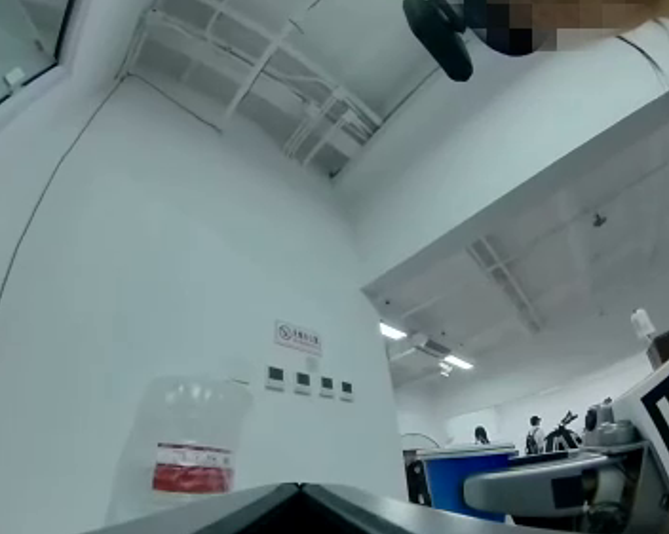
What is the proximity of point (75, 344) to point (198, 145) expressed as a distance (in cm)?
125.8

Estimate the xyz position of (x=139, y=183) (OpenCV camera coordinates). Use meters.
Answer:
(-0.797, -0.390, 1.075)

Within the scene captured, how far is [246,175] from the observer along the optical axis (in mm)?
1650

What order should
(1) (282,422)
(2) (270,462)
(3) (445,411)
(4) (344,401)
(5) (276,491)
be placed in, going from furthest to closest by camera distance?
(3) (445,411) > (4) (344,401) > (1) (282,422) > (2) (270,462) > (5) (276,491)

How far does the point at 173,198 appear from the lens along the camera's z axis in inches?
45.92

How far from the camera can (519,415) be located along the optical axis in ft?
14.089

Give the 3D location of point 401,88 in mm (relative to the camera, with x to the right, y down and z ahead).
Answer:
(543, -1445, 2230)

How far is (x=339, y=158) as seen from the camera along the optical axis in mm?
2495

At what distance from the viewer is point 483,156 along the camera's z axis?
1.575 m

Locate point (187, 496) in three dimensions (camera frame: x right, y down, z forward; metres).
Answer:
(-0.295, 0.447, 0.405)

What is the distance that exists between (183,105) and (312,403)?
1.877 m

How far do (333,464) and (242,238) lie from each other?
43.08 inches

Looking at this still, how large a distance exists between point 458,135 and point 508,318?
4.071 m

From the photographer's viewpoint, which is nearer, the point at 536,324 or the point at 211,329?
the point at 211,329

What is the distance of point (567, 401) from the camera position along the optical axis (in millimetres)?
3863

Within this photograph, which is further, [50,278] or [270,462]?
[270,462]

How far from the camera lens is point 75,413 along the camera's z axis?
500mm

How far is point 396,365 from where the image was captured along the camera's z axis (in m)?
4.865

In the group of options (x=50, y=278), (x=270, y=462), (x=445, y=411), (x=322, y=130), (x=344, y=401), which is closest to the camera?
(x=50, y=278)

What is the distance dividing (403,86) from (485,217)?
4.545 ft

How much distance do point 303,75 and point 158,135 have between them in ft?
3.462

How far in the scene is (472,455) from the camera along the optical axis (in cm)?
16.5

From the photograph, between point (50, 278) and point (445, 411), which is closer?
point (50, 278)
